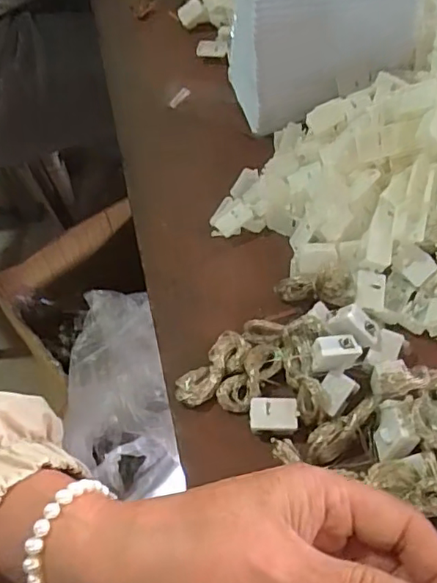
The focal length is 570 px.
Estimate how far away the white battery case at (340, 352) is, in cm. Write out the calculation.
Endpoints: (311, 354), (362, 354)
True size ≈ 3.0 cm
Size in pixels = 362 - 311 = 51 px
Depth = focal length · true size / size in pixels = 570 · 3.0 / 51 = 33.5 cm
